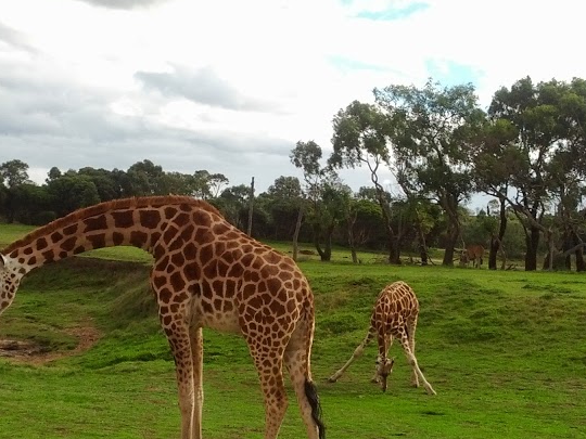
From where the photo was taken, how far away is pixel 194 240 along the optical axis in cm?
866

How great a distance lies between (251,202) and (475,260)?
1678 cm

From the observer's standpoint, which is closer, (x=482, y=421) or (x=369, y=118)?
(x=482, y=421)

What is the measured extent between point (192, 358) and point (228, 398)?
8.13 metres

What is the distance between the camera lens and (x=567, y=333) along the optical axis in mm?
21298

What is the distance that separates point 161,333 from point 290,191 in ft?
131

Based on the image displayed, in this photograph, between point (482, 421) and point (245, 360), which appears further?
point (245, 360)

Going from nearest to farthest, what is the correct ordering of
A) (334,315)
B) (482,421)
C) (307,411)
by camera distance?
(307,411) → (482,421) → (334,315)

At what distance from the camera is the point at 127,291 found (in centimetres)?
3081

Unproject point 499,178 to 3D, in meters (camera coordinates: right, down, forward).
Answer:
(11.39, -2.25, 50.58)

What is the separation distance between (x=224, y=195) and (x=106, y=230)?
58.1 metres

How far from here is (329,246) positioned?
49.0 meters

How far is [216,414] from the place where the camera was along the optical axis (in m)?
14.4

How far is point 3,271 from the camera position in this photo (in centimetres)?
896

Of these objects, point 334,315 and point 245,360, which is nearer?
point 245,360

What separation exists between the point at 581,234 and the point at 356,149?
595 inches

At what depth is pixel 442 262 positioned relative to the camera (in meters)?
57.4

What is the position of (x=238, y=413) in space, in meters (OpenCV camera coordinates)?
(-0.89, 3.16, 14.65)

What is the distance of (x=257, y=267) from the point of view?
8.41m

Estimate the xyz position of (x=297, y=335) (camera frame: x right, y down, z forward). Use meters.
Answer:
(0.05, 1.10, 8.55)

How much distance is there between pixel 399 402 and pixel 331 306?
881 cm

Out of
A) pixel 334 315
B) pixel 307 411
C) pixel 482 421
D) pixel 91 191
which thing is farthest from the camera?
pixel 91 191

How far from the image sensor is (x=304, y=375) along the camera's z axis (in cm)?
839
